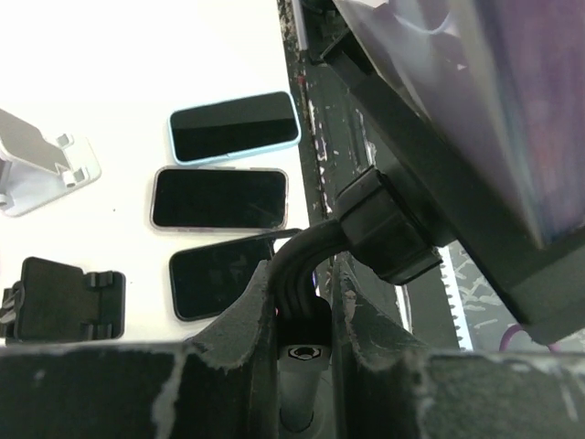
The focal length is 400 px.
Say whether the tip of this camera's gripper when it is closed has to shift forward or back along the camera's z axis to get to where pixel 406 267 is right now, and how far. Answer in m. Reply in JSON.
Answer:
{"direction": "back", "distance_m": 0.069}

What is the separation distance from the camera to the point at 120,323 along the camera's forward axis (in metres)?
0.409

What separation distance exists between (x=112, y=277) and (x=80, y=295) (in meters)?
0.037

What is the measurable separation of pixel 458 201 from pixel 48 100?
558 mm

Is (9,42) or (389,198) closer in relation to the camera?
(389,198)

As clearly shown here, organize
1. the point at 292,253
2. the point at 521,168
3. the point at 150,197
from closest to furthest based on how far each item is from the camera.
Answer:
the point at 521,168 < the point at 292,253 < the point at 150,197

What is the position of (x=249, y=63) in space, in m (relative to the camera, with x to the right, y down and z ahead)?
(-0.054, -0.200, 0.509)

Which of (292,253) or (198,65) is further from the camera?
(198,65)

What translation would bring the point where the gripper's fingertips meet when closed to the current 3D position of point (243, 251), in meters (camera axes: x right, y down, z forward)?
(-0.058, 0.016, 0.278)

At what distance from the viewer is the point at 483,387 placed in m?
0.031

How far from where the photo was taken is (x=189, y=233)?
1.451 feet

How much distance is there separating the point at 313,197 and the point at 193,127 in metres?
0.165

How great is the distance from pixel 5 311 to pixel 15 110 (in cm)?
25.3

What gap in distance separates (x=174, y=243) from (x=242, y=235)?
2.97 inches

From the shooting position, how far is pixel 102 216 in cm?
45.2

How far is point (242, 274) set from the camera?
41.8 cm

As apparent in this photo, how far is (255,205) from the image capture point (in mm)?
442

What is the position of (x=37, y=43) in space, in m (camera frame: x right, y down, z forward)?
(-0.330, -0.228, 0.525)

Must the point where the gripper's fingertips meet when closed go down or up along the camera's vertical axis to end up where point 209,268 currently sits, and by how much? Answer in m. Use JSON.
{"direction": "down", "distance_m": 0.033}

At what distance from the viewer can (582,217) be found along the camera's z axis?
0.061 meters

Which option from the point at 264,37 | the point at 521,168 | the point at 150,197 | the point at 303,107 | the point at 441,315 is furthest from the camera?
the point at 264,37

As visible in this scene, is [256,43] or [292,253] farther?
[256,43]

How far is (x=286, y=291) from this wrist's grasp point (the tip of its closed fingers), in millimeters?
45

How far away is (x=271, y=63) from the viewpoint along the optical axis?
0.509m

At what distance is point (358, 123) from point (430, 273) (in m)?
0.196

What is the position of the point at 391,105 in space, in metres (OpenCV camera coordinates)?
(0.022, -0.025, 0.087)

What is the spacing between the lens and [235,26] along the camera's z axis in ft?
1.730
